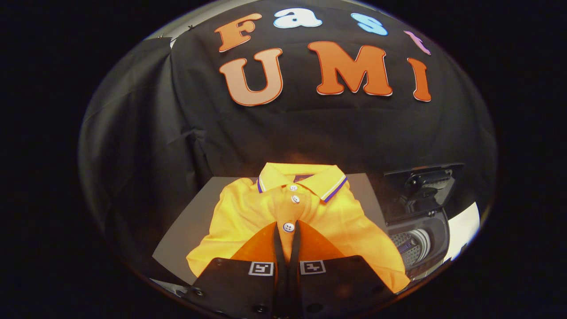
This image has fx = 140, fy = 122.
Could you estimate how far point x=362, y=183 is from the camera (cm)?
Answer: 33.1 cm
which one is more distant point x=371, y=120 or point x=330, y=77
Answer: Point x=371, y=120
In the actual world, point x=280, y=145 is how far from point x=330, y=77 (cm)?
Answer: 44.8 cm
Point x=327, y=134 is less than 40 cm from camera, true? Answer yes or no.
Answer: No
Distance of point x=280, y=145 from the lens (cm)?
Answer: 70.8 cm
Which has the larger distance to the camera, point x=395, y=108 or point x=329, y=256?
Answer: Point x=395, y=108
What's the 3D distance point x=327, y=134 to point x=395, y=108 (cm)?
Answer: 41.1 cm
